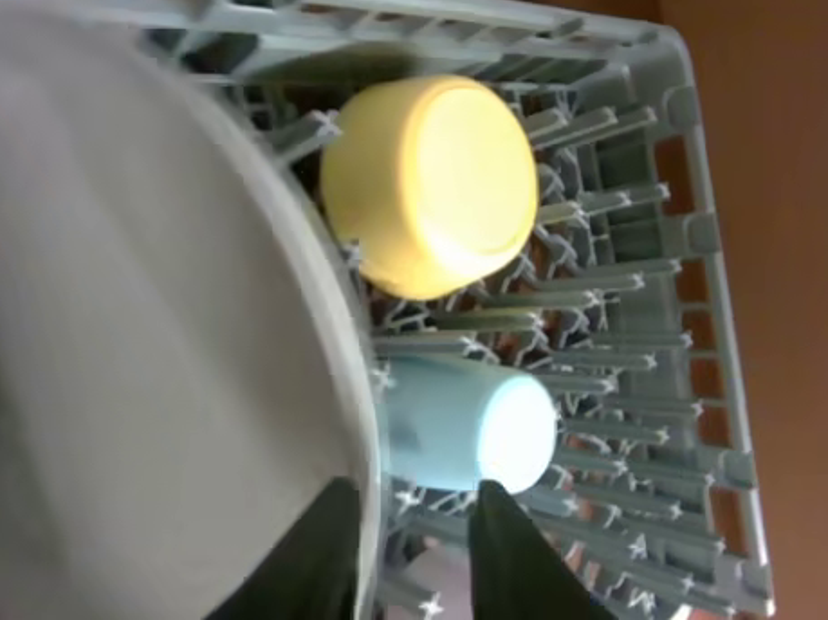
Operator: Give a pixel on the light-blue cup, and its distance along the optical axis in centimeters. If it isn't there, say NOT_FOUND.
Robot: (471, 428), 26 cm
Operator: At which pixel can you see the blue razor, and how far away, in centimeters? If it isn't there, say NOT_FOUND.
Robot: NOT_FOUND
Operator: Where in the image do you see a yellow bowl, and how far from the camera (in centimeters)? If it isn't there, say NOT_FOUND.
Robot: (428, 184), 26 cm
